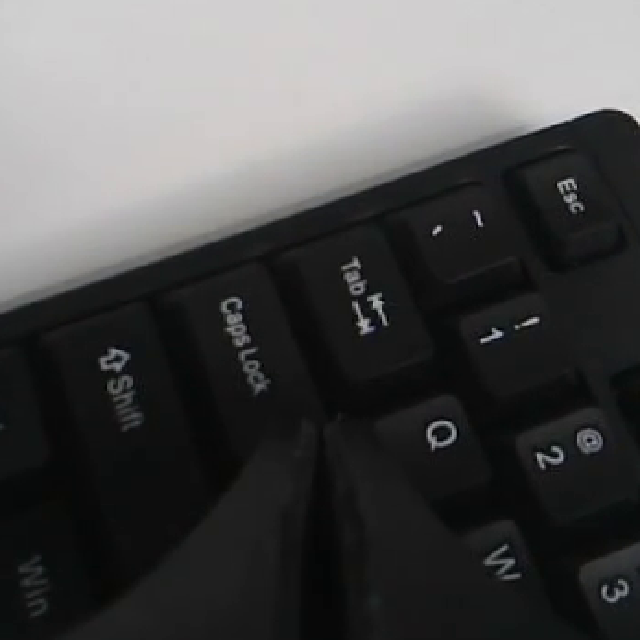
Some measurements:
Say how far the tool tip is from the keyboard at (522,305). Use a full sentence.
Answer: The keyboard at (522,305) is located 4.7 cm from the end effector's fingertips.
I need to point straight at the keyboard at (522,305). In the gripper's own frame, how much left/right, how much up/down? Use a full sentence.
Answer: To line the gripper up with the keyboard at (522,305) in its own frame, it should move 3.2 cm right and 2.1 cm up.
